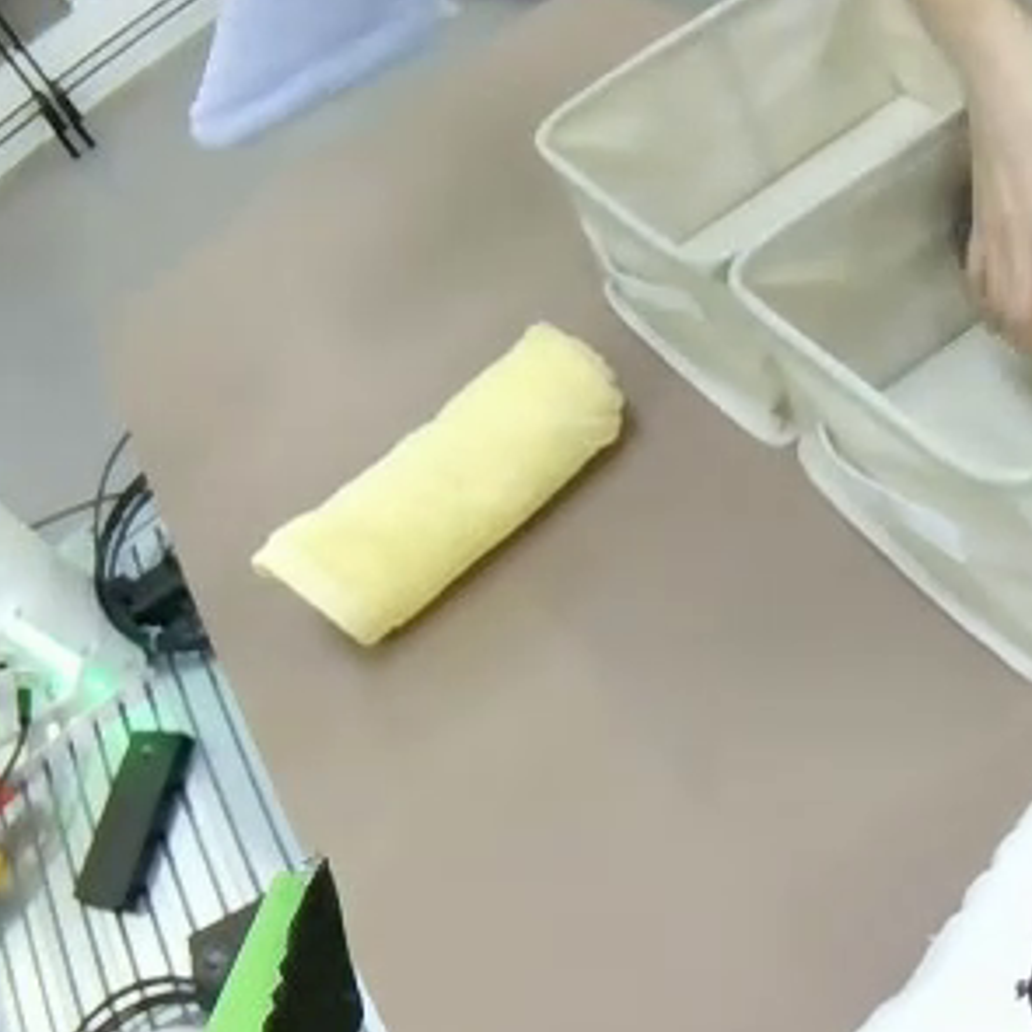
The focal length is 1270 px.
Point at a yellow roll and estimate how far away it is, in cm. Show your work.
Pixel: (411, 522)
Endpoints: (313, 599), (606, 366)
Apparent span = sqrt((606 - 313)^2 + (599 - 366)^2) = 374 px
Actual span ≈ 21.5 cm
Depth = focal length * actual span / apparent span = 1270 * 21.5 / 374 = 73.0 cm
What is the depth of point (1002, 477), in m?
0.471
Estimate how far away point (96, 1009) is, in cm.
82.9
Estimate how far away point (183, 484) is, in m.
0.909
